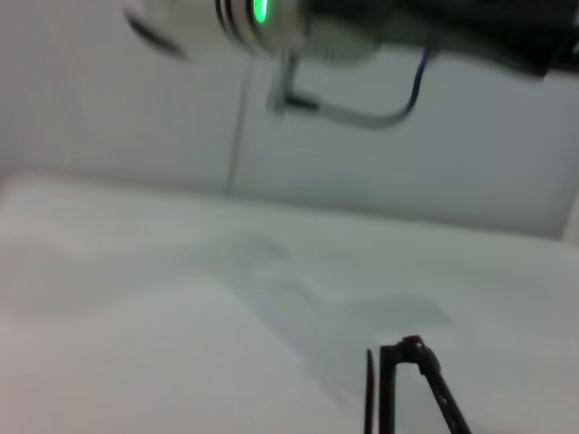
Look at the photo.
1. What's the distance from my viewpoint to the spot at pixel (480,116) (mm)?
740 mm.
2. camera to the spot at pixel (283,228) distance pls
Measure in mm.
680 mm.
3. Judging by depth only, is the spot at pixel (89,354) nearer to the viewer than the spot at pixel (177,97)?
Yes.
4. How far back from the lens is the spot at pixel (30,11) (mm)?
654 mm.
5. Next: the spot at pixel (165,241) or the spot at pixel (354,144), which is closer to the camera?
The spot at pixel (165,241).
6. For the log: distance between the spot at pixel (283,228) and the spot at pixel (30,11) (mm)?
279 mm.
